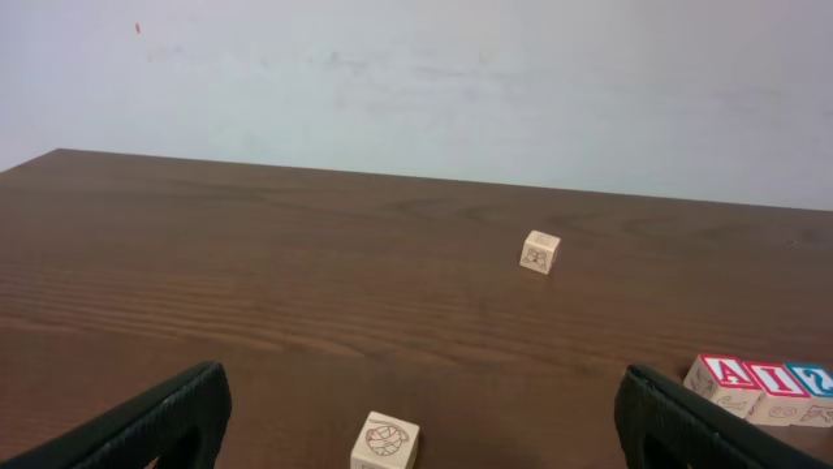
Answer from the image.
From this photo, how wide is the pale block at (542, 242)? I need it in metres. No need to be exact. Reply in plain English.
The estimated width of the pale block at (542, 242) is 0.03 m.
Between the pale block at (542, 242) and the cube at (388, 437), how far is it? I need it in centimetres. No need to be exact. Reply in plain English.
From the cube at (388, 437) to the pale block at (542, 242) it is 26 cm.
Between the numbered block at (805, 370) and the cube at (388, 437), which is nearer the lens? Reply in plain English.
Of the cube at (388, 437) and the numbered block at (805, 370), the camera is closer to the cube.
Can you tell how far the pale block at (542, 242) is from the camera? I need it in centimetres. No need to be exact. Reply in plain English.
The pale block at (542, 242) sits 42 cm from the camera.
